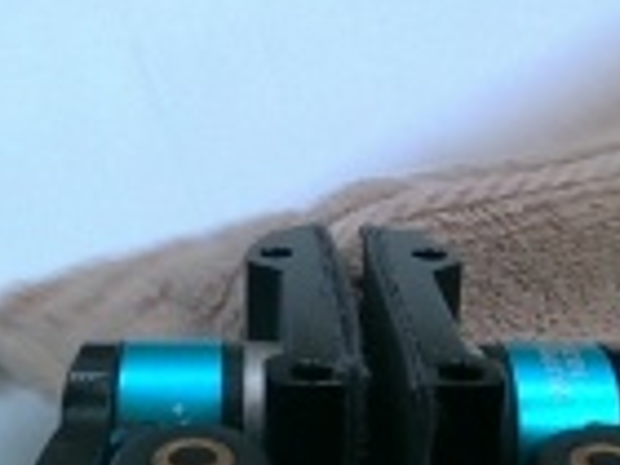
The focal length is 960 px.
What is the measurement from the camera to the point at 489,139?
246mm

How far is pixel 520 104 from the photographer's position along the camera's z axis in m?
0.253

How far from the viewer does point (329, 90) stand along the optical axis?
0.251 meters

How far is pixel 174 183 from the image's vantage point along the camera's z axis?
0.232 metres

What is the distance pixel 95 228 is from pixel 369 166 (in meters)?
0.068

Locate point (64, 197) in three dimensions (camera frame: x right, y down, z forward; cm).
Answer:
(-5.9, -0.9, 22.8)

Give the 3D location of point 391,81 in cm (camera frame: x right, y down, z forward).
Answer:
(2.1, -3.9, 25.5)

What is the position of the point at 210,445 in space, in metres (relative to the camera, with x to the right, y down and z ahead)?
(-0.008, 0.017, 0.077)

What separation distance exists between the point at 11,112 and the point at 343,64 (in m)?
0.087

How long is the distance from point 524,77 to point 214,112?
0.271 ft

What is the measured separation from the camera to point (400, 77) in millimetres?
256

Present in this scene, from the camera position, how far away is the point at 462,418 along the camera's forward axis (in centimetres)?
8.8

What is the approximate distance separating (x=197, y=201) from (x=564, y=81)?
0.104 metres

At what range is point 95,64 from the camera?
252 mm

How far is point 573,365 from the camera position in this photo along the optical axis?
0.307 feet

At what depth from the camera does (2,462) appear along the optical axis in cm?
19.0
